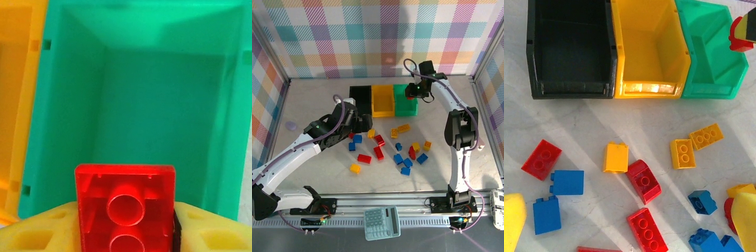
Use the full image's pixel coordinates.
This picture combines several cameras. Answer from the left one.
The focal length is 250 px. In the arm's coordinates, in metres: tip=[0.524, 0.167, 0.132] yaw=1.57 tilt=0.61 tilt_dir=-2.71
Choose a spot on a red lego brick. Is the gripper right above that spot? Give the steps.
Red lego brick: pixel (124, 222)
Going straight down, the gripper lands at: (126, 215)
Offset right in the image ≈ 0.003 m
Offset up in the image ≈ 0.001 m
Image right, in the arm's axes = (cos(yaw), sin(yaw)) = (cos(1.57), sin(1.57)) = (0.001, 1.000)
Image up, in the arm's axes = (-sin(yaw), cos(yaw)) = (-1.000, 0.001)
Move = offset right × image right + offset up × image up = 0.003 × (0.001, 1.000) + 0.001 × (-1.000, 0.001) = (-0.001, 0.003) m
Goal = tip + move = (0.524, 0.167) + (-0.001, 0.003) = (0.523, 0.170) m
Distance to move = √((-0.001)² + 0.003²) = 0.003 m
Lined up (within 0.02 m)? 0.003 < 0.02, so yes
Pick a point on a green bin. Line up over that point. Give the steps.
Green bin: pixel (73, 110)
Going straight down, the gripper lands at: (126, 215)
Offset right in the image ≈ -0.058 m
Offset up in the image ≈ 0.051 m
Image right, in the arm's axes = (cos(yaw), sin(yaw)) = (cos(1.57), sin(1.57)) = (0.001, 1.000)
Image up, in the arm's axes = (-sin(yaw), cos(yaw)) = (-1.000, 0.001)
Move = offset right × image right + offset up × image up = -0.058 × (0.001, 1.000) + 0.051 × (-1.000, 0.001) = (-0.051, -0.058) m
Goal = tip + move = (0.524, 0.167) + (-0.051, -0.058) = (0.473, 0.109) m
Distance to move = √((-0.051)² + (-0.058)²) = 0.077 m
Lined up to begin with (within 0.02 m)? 0.077 ≥ 0.02, so no
